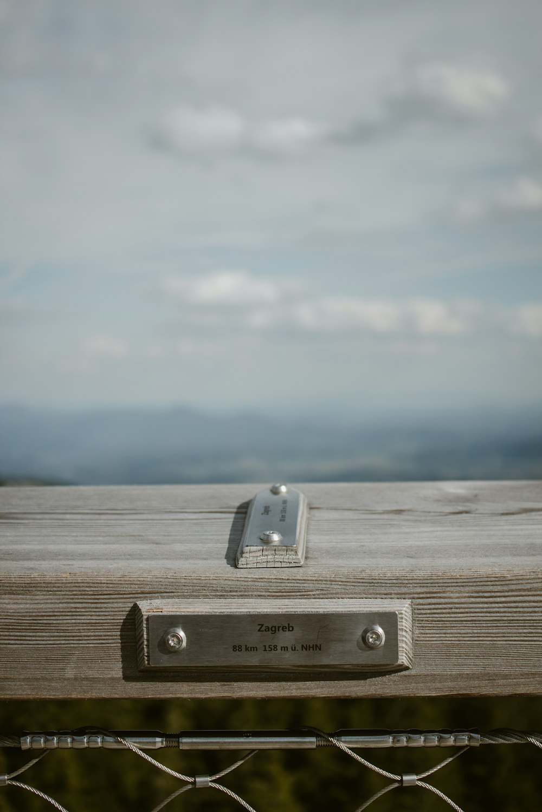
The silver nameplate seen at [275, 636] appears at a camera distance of 0.525 m.
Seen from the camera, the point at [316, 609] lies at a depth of 0.523 m.
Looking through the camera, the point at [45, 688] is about 0.542 m away.
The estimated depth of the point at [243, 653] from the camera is 0.525 m.
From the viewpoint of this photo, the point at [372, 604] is 0.527 m away.
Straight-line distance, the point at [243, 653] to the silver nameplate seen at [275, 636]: 0.019 m.
